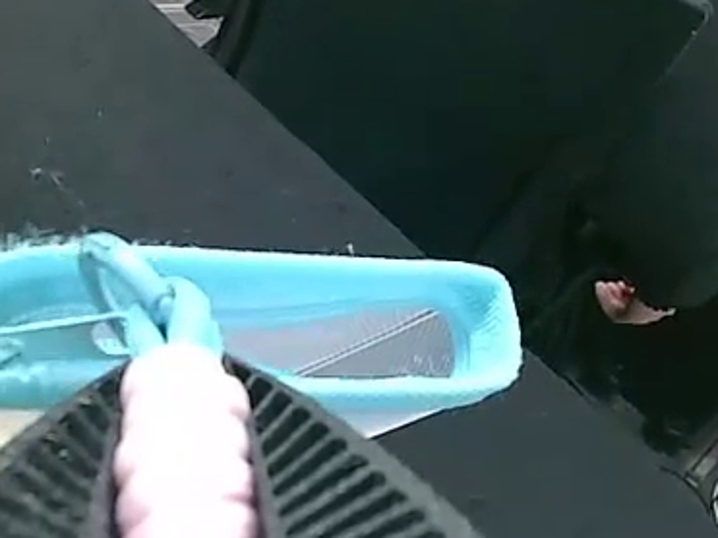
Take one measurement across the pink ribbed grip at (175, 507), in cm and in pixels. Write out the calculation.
Physical span ≈ 1.5 cm
Opposite edges: (117, 507), (252, 507)
Apparent span = 252 - 117 = 135 px
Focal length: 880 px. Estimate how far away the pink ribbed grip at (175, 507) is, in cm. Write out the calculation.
Depth = focal length × physical span / apparent span = 880 × 1.5 / 135 = 9.8 cm
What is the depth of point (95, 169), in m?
0.478
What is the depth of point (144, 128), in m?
0.520
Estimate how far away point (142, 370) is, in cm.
12.0
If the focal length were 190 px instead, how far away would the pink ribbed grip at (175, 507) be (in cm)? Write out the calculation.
Depth = focal length × physical span / apparent span = 190 × 1.5 / 135 = 2.1 cm
